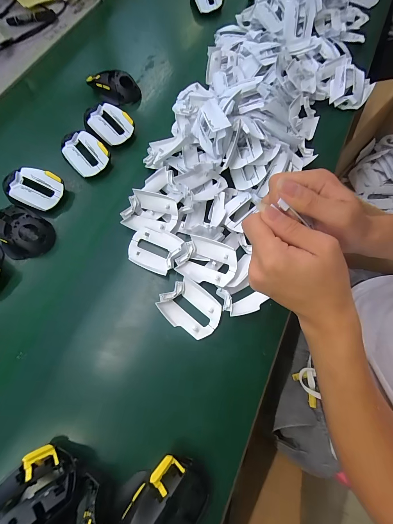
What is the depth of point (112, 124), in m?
0.426
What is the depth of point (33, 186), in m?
0.383
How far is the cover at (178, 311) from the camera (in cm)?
31.8
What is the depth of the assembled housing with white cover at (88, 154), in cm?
42.3
